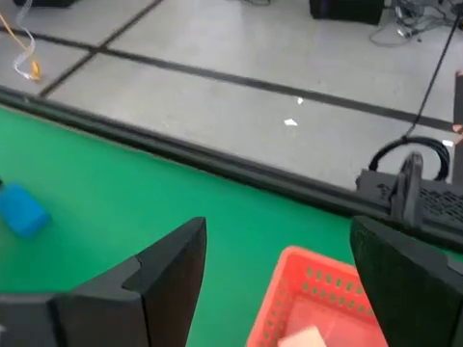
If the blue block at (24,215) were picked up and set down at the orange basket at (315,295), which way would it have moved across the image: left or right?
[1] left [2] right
2
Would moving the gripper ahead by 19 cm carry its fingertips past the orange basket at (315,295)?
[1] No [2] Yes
2
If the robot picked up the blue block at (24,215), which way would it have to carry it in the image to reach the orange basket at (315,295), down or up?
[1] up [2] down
2
